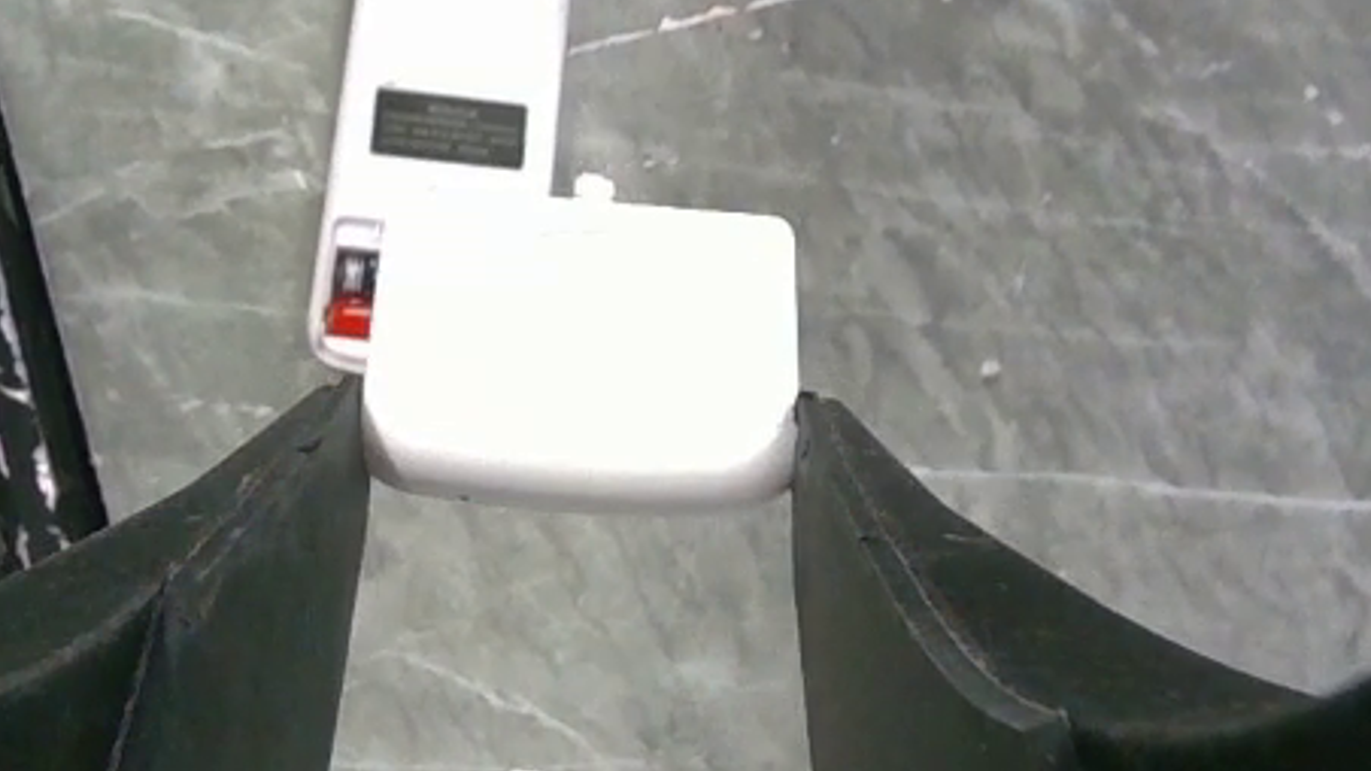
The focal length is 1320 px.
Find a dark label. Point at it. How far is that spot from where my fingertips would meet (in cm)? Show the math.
Where the fingertips would meet: pixel (579, 420), depth: about 14.9 cm
Dark label: pixel (432, 125), depth: about 32.1 cm
Ahead = object depth - fingertip depth = 32.1 - 14.9 = 17.2 cm
Right of the fingertips: about -4.2 cm
Down from the fingertips: about -5.0 cm
Distance = sqrt(ahead^2 + right^2 + down^2) = sqrt(17.2^2 + (-4.2)^2 + (-5.0)^2) = 18.4 cm
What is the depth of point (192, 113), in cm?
32.8
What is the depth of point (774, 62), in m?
0.365
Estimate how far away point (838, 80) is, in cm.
36.8
